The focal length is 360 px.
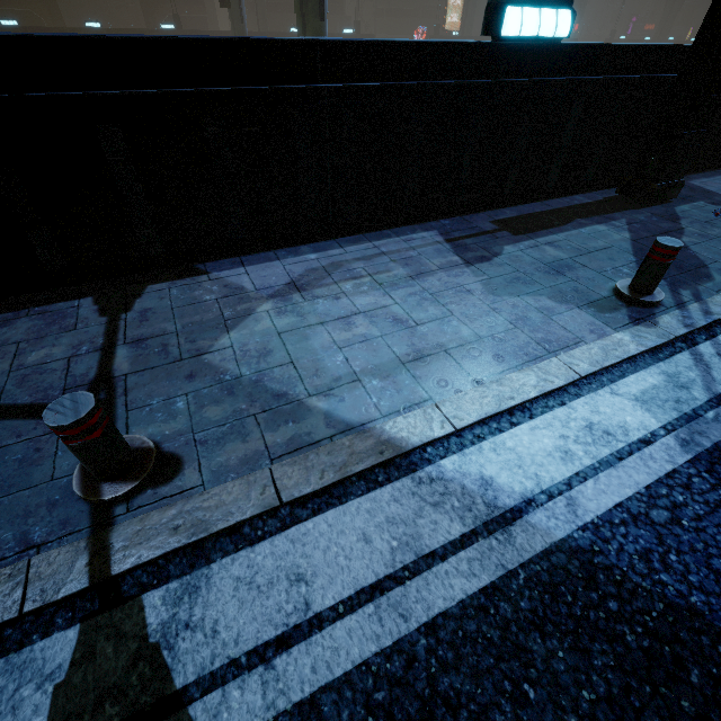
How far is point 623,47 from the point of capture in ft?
16.9

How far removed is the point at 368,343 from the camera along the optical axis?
3229mm

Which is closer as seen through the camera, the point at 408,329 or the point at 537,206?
the point at 408,329

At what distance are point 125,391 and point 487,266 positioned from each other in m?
3.92

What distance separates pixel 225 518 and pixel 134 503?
22.5 inches

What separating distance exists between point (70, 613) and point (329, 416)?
1669 mm

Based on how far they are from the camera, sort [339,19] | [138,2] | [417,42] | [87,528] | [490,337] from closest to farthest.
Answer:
[87,528], [490,337], [417,42], [138,2], [339,19]

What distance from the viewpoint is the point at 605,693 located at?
5.01 feet

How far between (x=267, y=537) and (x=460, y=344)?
2.19m

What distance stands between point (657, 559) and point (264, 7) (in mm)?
50387

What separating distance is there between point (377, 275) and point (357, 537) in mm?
2912

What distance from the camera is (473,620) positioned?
1.71 metres

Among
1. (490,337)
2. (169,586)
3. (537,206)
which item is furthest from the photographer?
(537,206)

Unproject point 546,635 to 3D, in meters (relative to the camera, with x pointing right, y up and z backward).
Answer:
(0.86, -1.28, -1.67)

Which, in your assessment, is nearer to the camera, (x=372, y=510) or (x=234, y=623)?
(x=234, y=623)

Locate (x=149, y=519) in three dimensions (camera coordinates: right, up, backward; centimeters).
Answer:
(-118, -89, -201)

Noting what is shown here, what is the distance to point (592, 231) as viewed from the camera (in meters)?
5.17

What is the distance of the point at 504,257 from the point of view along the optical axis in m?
4.52

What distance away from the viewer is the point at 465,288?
3943 mm

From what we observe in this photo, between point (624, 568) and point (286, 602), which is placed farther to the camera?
point (624, 568)

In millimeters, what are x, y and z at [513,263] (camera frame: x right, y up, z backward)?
(1869, 1193, -4414)

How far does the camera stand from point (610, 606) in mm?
1762

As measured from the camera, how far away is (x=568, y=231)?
5156 millimetres
